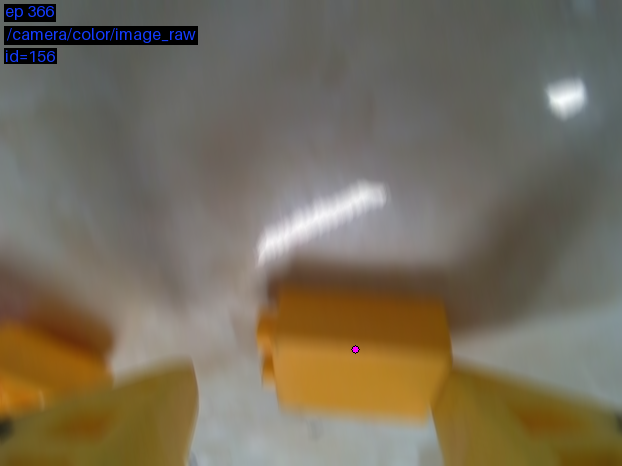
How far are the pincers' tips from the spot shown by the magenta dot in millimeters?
19
